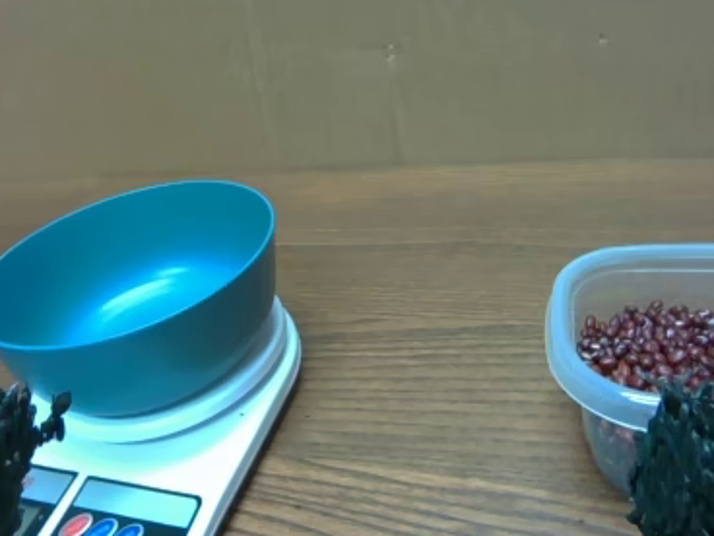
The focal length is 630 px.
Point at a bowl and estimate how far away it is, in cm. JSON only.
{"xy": [121, 303], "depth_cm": 41.1}
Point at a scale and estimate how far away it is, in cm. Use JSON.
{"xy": [138, 482], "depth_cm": 30.4}
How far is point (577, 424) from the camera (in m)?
0.324
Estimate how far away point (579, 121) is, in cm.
59.2
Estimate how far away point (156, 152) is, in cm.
74.1
